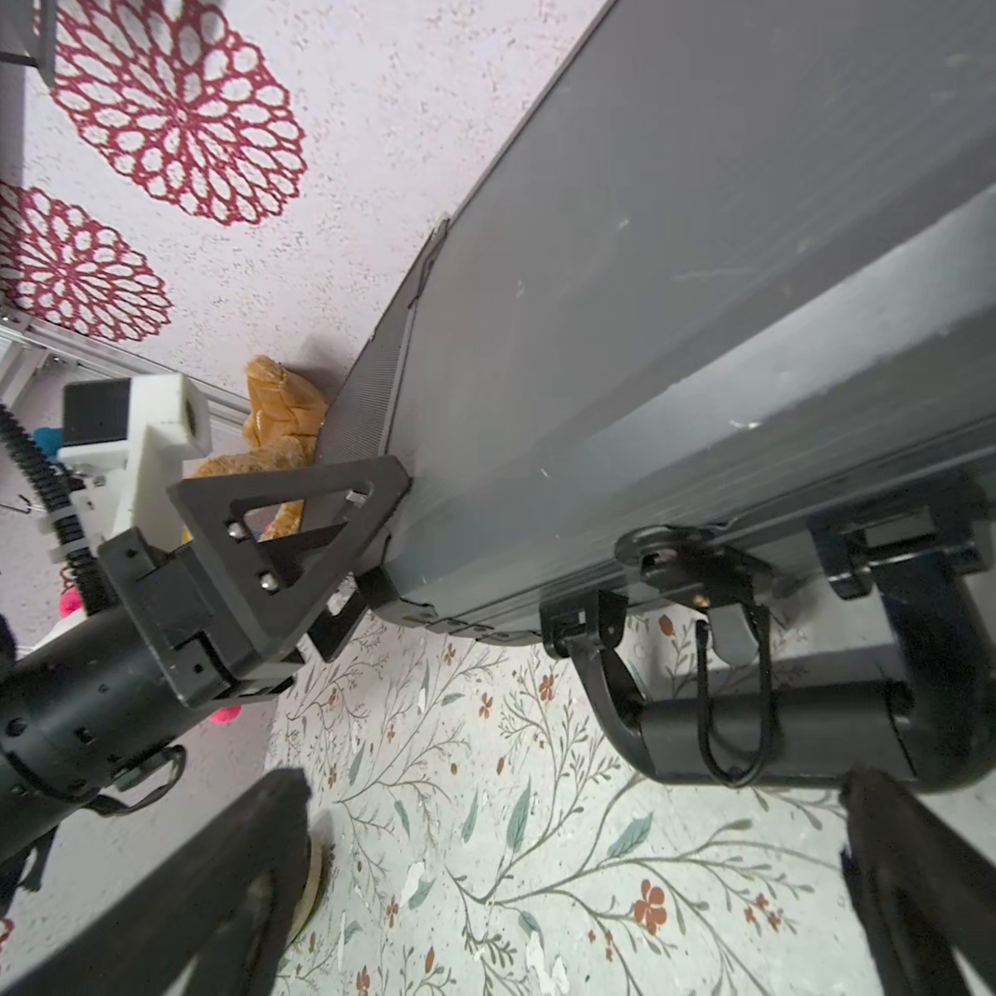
[request] Forward distance along the gripper's pointing direction, fingertips to the black latch at (693, 569)?
[reply] around 7.3 centimetres
[request] Are you pointing at the black latch at (693, 569) closely enough that the miss is under 2 centimetres?
[reply] no
